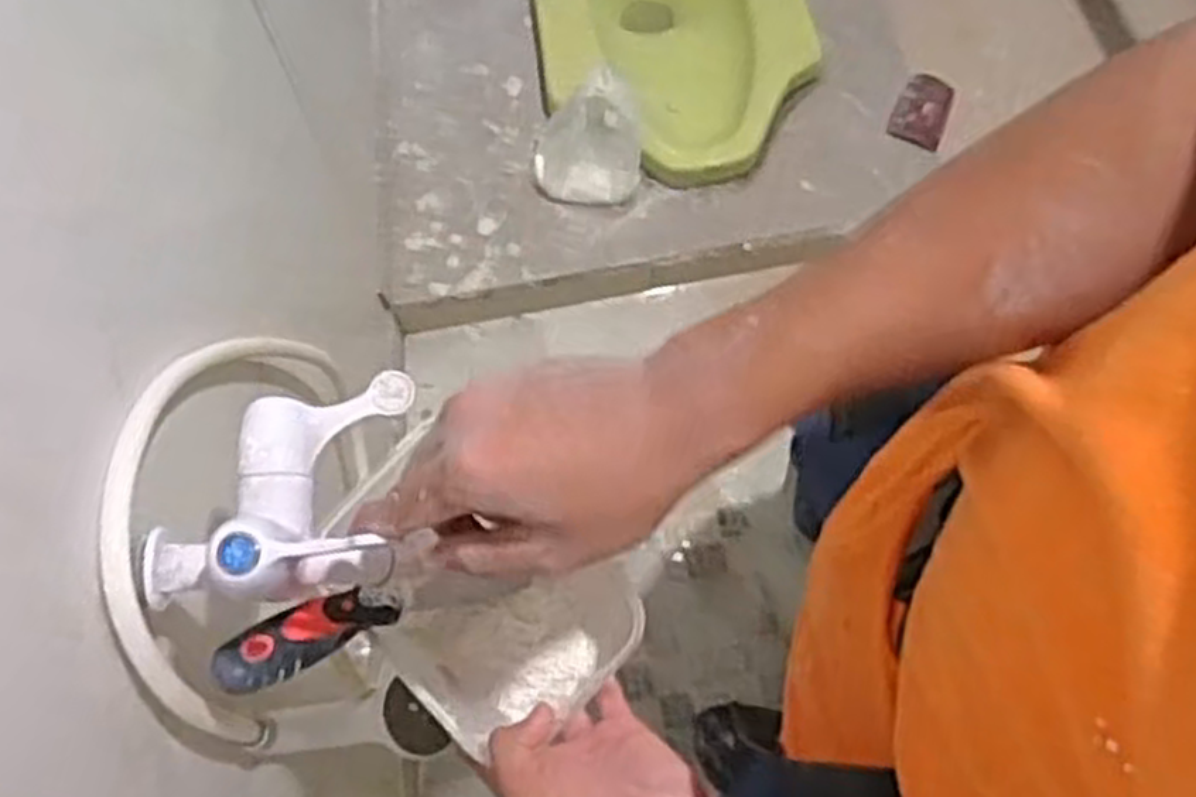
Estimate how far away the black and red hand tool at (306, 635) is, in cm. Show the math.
Opposite edges: (217, 686), (397, 598)
Physical span across the line of sight ≈ 10.2 cm
Apparent span = √((397 − 217)² + (686 − 598)²) = 200 px
Focal length ≈ 1120 px
Distance from the camera = focal length × physical span / apparent span = 1120 × 10.2 / 200 = 57.1 cm
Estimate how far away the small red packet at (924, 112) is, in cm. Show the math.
Opposite edges: (936, 76), (909, 144)
Physical span across the line of sight ≈ 9.7 cm
Apparent span = √((936 − 909)² + (144 − 76)²) = 73 px
Distance from the camera = focal length × physical span / apparent span = 1120 × 9.7 / 73 = 148.8 cm
